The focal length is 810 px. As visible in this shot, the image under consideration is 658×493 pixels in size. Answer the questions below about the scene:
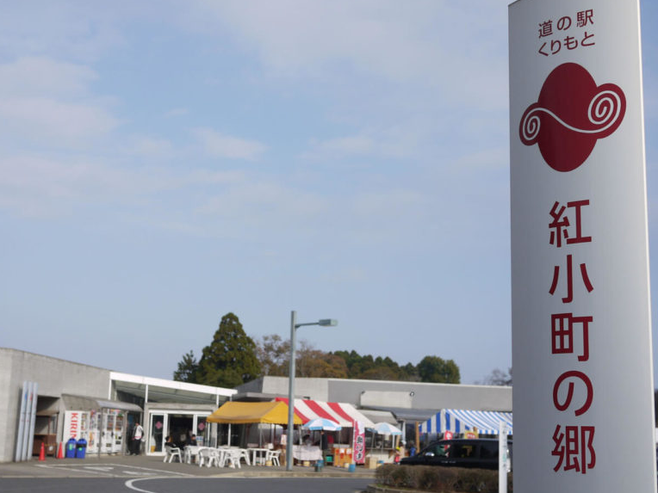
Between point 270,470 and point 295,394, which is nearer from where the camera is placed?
point 270,470

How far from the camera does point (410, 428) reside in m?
53.5

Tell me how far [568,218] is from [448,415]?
31.6m

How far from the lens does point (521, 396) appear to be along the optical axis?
19.6ft

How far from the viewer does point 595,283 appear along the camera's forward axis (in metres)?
5.76

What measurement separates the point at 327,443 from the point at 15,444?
66.1 ft

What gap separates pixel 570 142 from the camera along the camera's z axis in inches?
237

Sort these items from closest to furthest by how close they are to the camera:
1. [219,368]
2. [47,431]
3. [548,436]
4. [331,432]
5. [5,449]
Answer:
1. [548,436]
2. [5,449]
3. [47,431]
4. [331,432]
5. [219,368]

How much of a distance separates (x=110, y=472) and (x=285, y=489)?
700cm

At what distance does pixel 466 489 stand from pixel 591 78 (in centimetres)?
1757

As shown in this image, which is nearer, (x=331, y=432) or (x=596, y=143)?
(x=596, y=143)

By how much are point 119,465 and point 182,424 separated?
12.9m

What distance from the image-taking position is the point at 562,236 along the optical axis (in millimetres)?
5960

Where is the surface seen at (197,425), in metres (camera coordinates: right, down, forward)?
(-7.12, 9.72, 43.82)

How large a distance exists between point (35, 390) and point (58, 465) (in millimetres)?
3115

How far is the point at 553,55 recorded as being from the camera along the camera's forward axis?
6221 mm

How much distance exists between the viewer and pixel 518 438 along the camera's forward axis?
5925 millimetres

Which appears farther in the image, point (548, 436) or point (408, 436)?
point (408, 436)

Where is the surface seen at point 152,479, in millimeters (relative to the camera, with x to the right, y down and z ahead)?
(-5421, 7151, 24694)

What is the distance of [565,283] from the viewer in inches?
231

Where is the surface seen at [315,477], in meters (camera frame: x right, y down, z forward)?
(-0.52, 8.99, 31.45)

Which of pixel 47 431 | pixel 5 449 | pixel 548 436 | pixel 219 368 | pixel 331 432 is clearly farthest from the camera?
pixel 219 368

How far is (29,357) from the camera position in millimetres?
31551
